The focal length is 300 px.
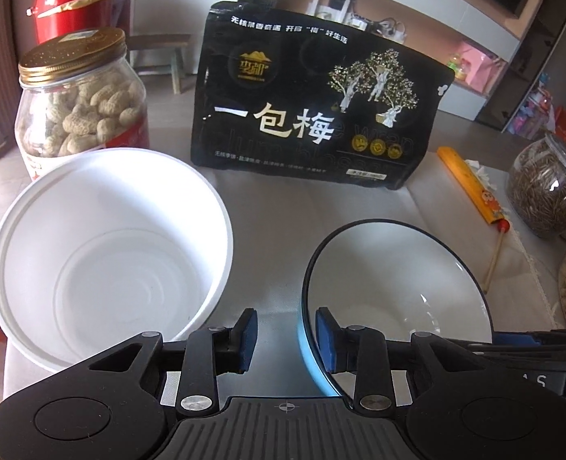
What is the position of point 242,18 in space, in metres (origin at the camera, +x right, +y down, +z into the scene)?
(-0.032, -0.168, 0.196)

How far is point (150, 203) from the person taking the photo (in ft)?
0.676

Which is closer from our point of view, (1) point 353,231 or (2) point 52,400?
(2) point 52,400

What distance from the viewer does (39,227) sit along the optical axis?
15.3 cm

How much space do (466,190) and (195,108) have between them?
38.1cm

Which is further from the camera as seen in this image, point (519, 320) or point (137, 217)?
point (519, 320)

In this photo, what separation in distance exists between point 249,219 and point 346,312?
119 millimetres

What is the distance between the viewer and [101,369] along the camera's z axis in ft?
0.224

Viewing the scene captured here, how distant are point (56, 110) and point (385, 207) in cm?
32.8

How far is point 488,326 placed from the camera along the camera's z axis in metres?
0.161

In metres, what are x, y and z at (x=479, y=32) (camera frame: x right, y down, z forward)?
(1.144, -1.178, 1.217)

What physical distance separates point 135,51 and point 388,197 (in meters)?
1.297

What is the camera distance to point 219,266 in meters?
0.150

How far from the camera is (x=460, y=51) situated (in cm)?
149.6

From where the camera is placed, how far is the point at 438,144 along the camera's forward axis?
1370 mm

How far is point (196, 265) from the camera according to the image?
0.743ft

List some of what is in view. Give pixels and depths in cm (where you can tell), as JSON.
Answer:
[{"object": "black snack bag", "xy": [313, 107], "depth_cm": 26.3}, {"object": "white plastic bowl", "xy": [109, 253], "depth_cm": 21.7}, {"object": "peanut jar", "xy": [81, 103], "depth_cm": 16.9}, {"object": "red tin", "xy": [73, 9]}]

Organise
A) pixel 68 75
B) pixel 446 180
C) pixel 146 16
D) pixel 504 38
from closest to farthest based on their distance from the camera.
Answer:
pixel 68 75 → pixel 446 180 → pixel 146 16 → pixel 504 38
